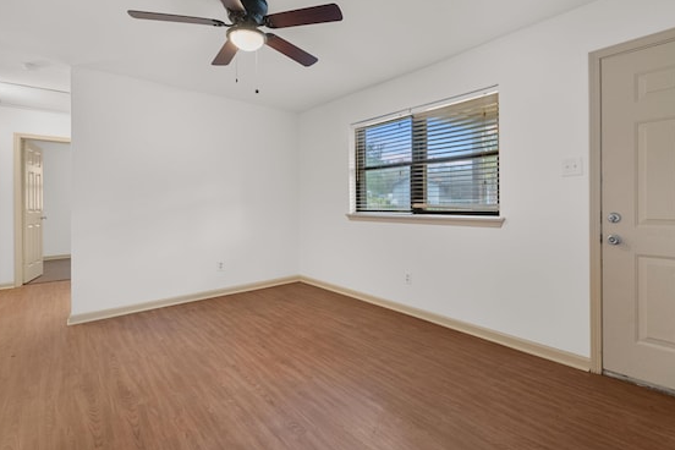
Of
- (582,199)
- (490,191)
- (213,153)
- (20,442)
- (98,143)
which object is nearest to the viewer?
(20,442)

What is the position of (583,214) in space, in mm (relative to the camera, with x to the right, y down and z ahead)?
(1744, -74, 2210)

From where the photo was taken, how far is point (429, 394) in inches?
79.6

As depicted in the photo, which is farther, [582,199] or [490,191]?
[490,191]

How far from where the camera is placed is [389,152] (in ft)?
12.5

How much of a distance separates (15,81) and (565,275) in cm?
577

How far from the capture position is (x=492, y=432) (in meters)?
1.66

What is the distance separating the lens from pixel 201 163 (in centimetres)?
416

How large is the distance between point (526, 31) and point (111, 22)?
10.5ft

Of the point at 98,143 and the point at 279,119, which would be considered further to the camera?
the point at 279,119

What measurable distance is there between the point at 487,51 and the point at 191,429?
3407mm

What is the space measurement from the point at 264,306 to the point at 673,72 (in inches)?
156

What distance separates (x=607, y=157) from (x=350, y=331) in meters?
2.43

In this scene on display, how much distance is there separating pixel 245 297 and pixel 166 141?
6.94 ft

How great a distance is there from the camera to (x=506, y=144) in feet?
8.57

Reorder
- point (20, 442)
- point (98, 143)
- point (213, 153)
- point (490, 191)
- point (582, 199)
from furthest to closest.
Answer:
point (213, 153) → point (98, 143) → point (490, 191) → point (582, 199) → point (20, 442)

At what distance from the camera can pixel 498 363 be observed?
237cm

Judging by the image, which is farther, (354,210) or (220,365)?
(354,210)

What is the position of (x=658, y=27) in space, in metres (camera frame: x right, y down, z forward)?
(1.96, -1.21, 1.86)

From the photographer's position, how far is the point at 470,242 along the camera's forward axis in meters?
2.90

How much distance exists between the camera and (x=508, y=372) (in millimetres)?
2239

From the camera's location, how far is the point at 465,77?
2864 mm

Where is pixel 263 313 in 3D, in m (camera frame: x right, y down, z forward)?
(-0.79, 0.96, 3.62)
